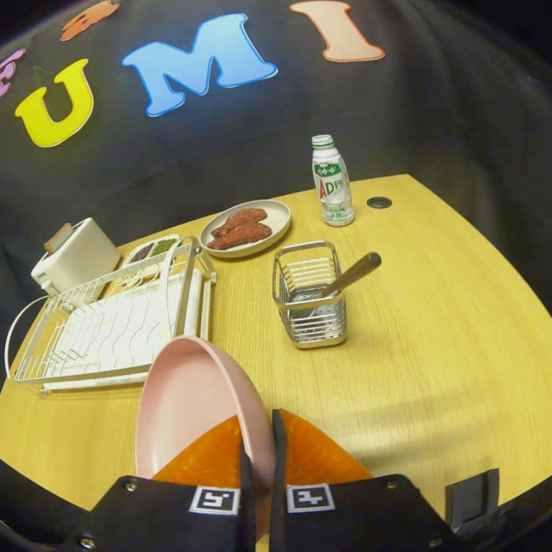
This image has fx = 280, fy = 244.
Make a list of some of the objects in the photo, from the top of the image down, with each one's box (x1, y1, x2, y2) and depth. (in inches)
1. plastic bottle: [312, 135, 354, 227], 16.1 in
2. white plate: [198, 199, 291, 258], 22.5 in
3. reddish-brown food: [212, 208, 267, 238], 23.4 in
4. white toaster: [31, 217, 121, 299], 22.4 in
5. reddish-brown food: [209, 222, 272, 250], 21.4 in
6. white dish rack: [4, 237, 216, 397], 18.6 in
7. metal wire basket: [272, 240, 347, 348], 14.9 in

